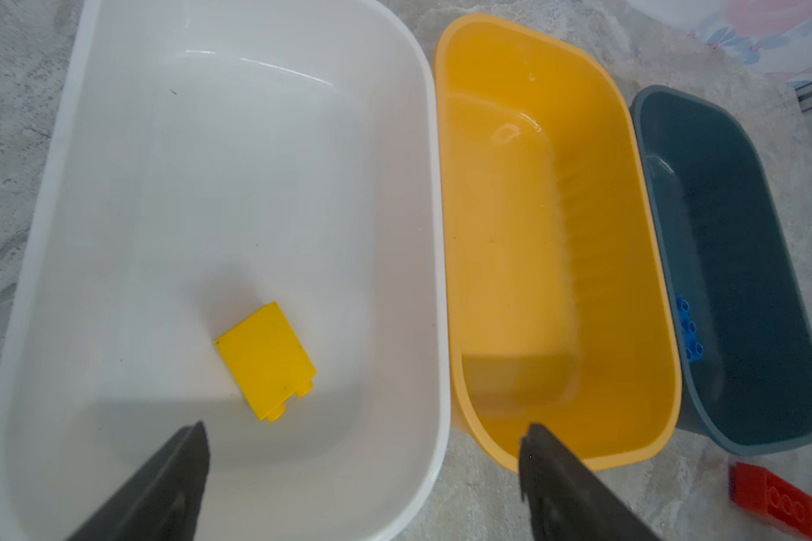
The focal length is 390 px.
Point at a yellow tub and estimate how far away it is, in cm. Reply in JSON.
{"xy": [557, 303], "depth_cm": 29.5}
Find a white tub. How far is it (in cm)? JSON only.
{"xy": [241, 181], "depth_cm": 22.7}
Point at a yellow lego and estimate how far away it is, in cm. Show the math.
Position in the image: (264, 356)
Endpoints: (243, 321), (289, 397)
Apparent span = sqrt((289 - 243)^2 + (397 - 321)^2) = 89 px
True span ≈ 3.9 cm
Depth = focal length * true span / apparent span = 390 * 3.9 / 89 = 17.1 cm
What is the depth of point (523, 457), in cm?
9.3
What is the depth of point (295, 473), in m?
0.20
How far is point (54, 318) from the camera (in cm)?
14.3
